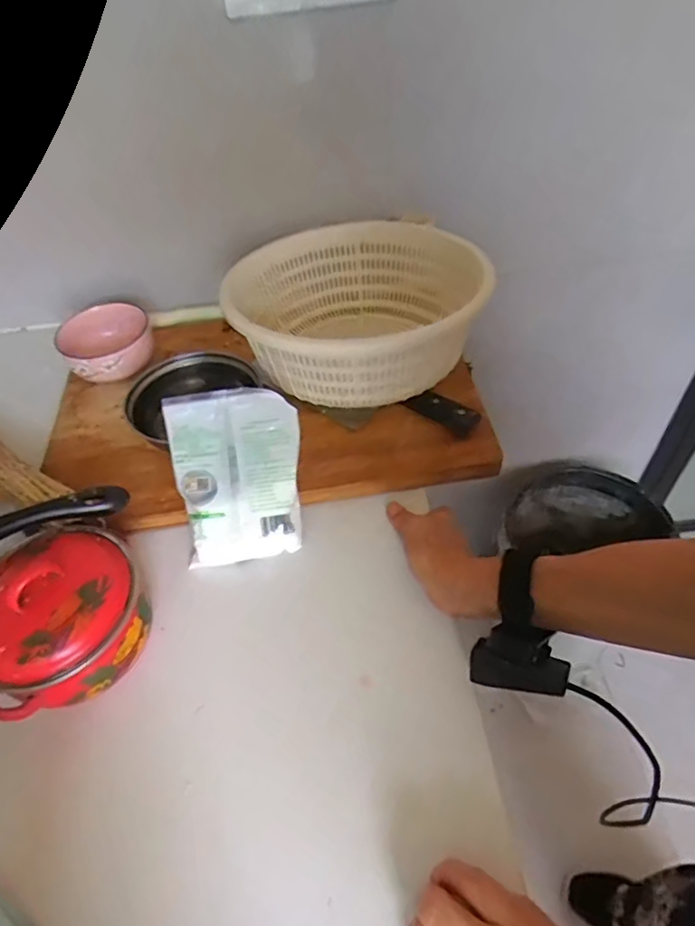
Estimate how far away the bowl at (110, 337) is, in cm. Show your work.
Edge pixels: (54, 342), (153, 342)
Real size ≈ 12.0 cm
Size in pixels = 153 - 54 = 99 px
Focal length ≈ 570 px
Distance = focal length * real size / size in pixels = 570 * 12.0 / 99 = 69.1 cm
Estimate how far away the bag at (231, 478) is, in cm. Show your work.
Edge pixels: (232, 389), (231, 565)
Real size ≈ 16.5 cm
Size in pixels = sqrt((232 - 231)^2 + (565 - 389)^2) = 176 px
Distance = focal length * real size / size in pixels = 570 * 16.5 / 176 = 53.4 cm
